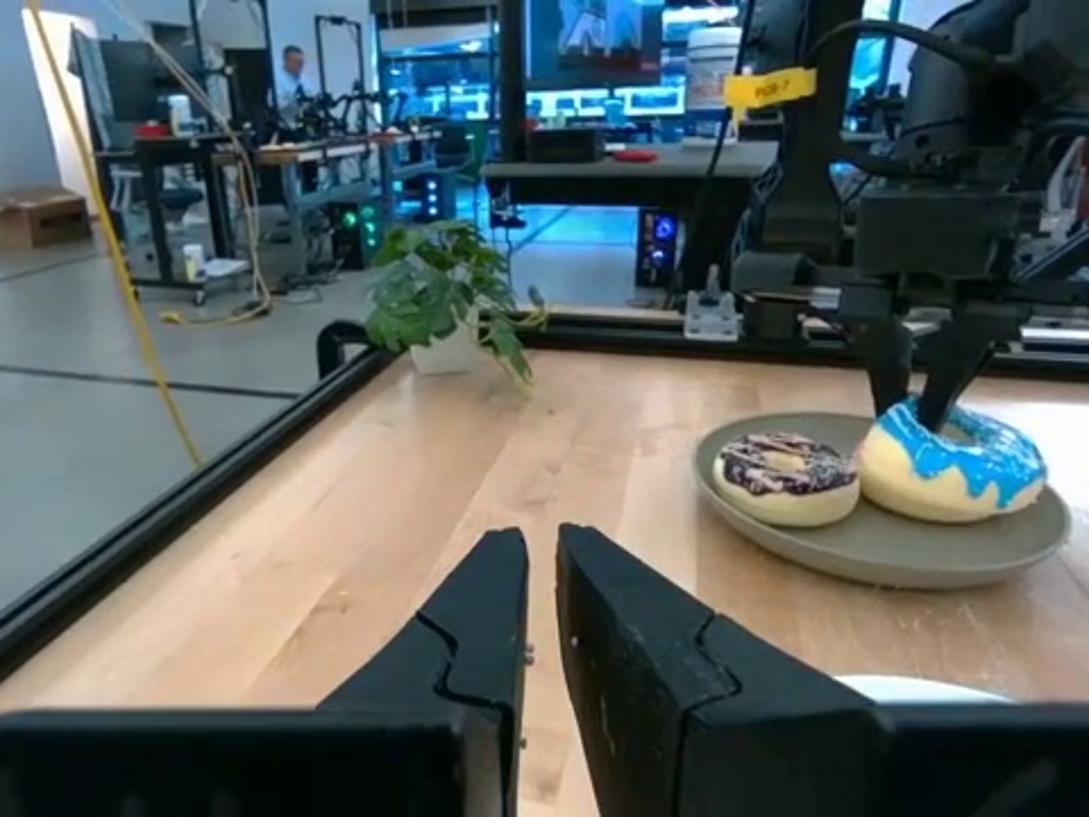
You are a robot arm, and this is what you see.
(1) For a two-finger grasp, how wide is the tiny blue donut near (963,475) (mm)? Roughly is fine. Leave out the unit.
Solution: 58
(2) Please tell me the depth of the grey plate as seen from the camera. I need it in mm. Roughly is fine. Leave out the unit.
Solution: 383
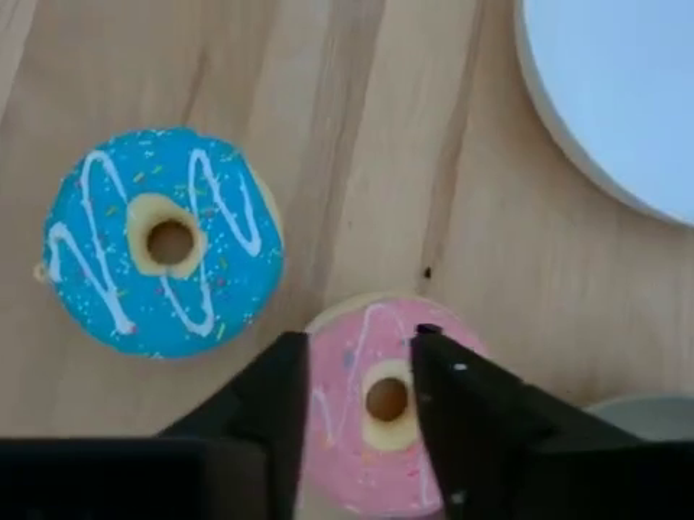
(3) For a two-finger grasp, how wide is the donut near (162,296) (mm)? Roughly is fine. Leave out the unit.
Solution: 77
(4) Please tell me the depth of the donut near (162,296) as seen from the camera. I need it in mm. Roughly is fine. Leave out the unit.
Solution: 157
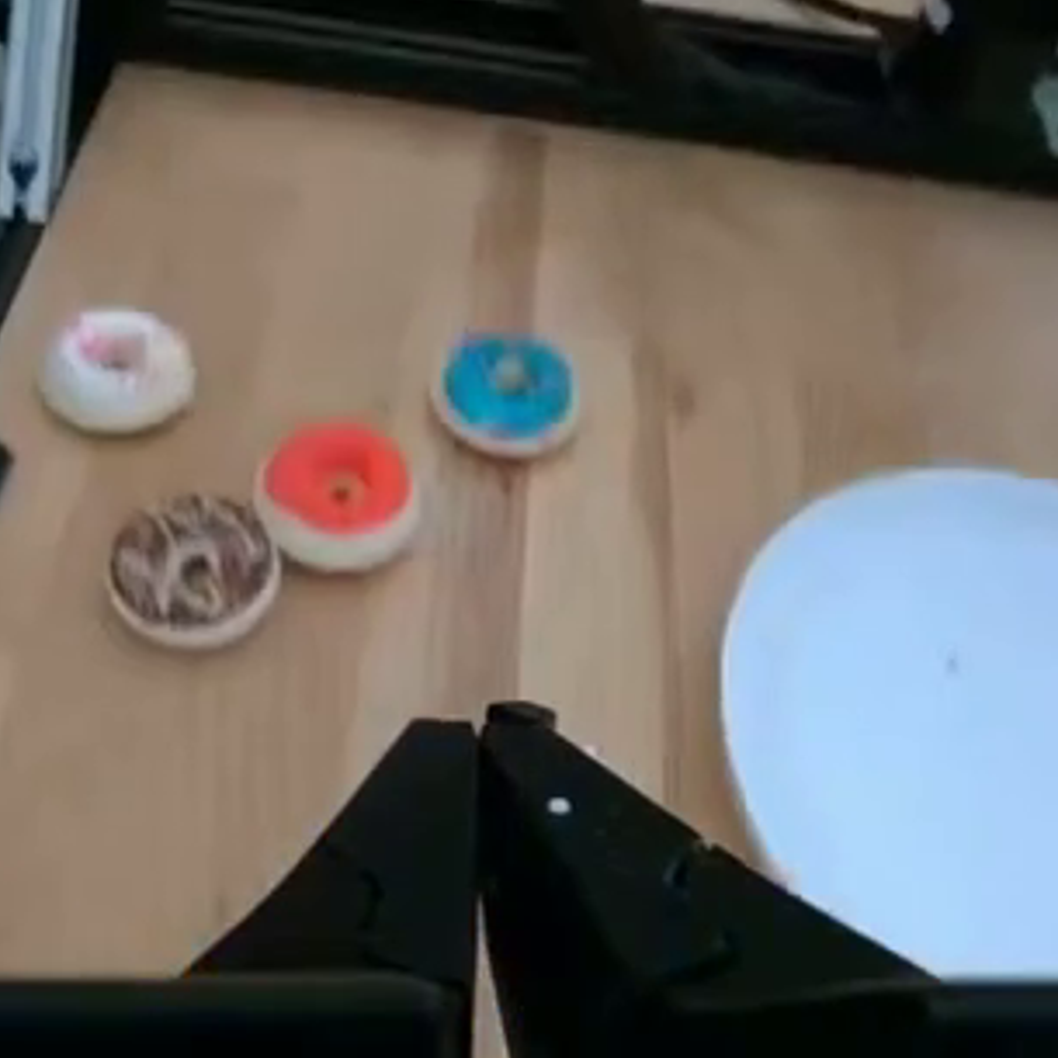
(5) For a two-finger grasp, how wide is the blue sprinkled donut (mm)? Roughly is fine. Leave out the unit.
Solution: 44
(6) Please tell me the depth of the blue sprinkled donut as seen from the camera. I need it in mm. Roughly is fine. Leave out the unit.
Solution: 366
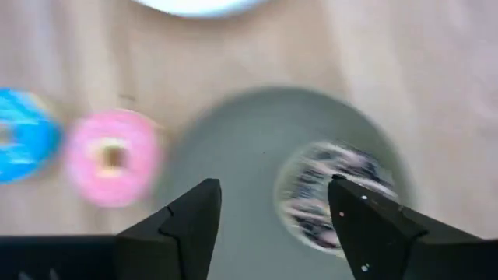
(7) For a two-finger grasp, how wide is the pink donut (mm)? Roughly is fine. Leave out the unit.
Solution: 80
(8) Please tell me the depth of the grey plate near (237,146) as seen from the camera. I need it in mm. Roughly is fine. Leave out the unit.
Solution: 216
